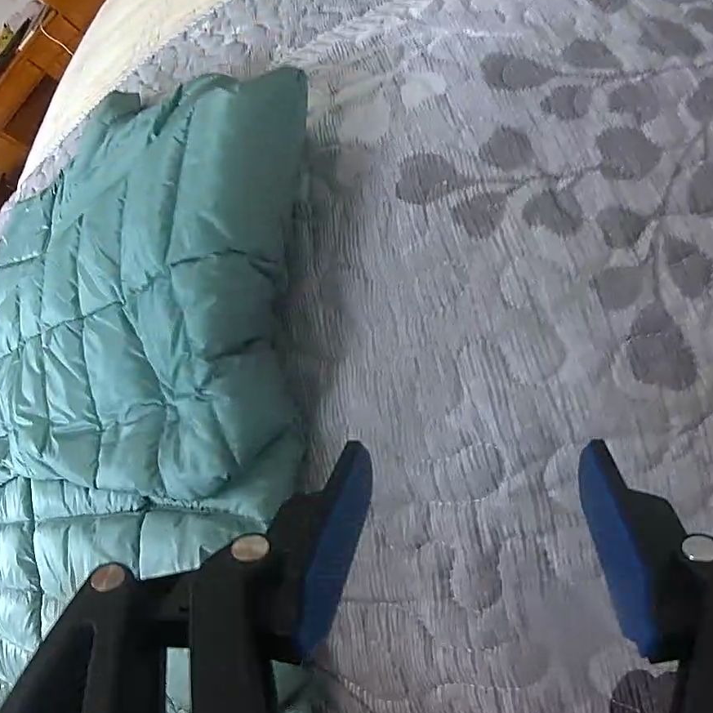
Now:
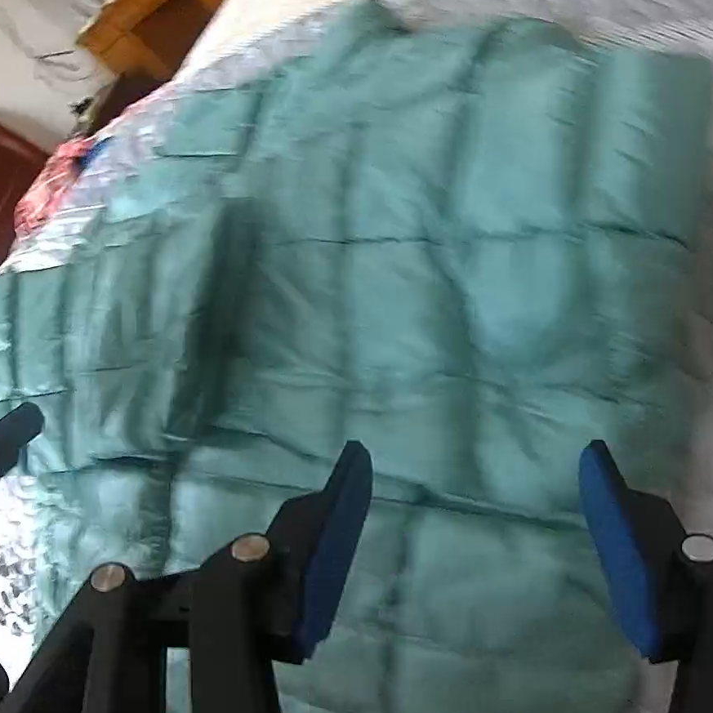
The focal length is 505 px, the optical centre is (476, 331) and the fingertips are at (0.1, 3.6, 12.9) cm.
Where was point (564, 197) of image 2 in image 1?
[160, 246]
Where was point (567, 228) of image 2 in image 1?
[160, 272]
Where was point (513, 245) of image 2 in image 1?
[147, 294]
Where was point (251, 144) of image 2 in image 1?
[48, 243]
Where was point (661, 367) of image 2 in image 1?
[222, 367]
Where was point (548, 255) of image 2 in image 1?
[157, 297]
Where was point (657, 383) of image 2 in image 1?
[215, 381]
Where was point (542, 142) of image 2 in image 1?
[154, 202]
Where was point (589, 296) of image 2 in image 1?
[181, 322]
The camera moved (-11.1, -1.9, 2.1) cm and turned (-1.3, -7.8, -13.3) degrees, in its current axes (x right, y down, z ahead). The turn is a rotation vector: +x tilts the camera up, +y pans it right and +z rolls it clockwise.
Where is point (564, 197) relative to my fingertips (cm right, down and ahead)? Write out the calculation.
In image 1: (160, 246)
Lens distortion: too large to triangulate
Estimated depth ≈ 15.5 cm
Right of the camera ≈ 2.8 cm
Down from the camera ≈ -4.3 cm
Offset = (right, down, depth) − fingertips = (2.8, -4.3, 15.5) − (0.1, 3.6, 12.9) = (2.7, -7.9, 2.6) cm
Would closing now pinch that exact spot? no
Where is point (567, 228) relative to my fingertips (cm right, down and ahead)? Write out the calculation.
In image 1: (160, 272)
Lens distortion: too large to triangulate
Estimated depth ≈ 15.3 cm
Right of the camera = (x − centre x) × depth / focal length = (567 − 476) × 15.3 / 505 = 2.8 cm
Down from the camera = (y − centre y) × depth / focal length = (228 − 331) × 15.3 / 505 = -3.1 cm
Offset = (right, down, depth) − fingertips = (2.8, -3.1, 15.3) − (0.1, 3.6, 12.9) = (2.7, -6.7, 2.4) cm
Would closing now pinch that exact spot? no
